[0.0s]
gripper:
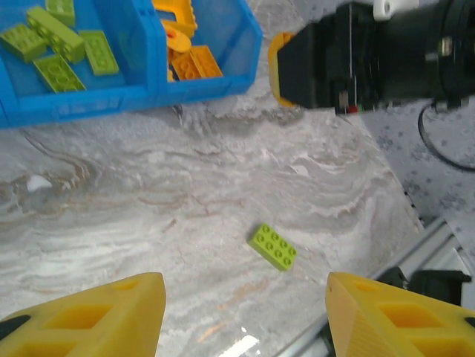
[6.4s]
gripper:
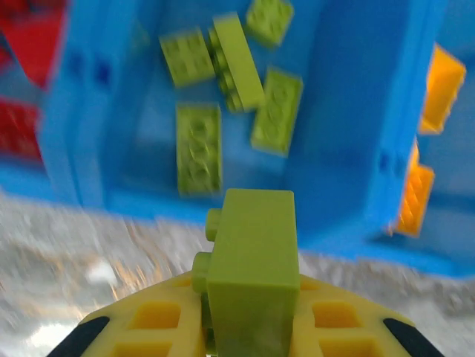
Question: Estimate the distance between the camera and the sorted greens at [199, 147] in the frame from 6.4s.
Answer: Estimated at 213 millimetres.

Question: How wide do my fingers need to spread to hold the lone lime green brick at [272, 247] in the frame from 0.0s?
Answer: It's about 36 millimetres across.

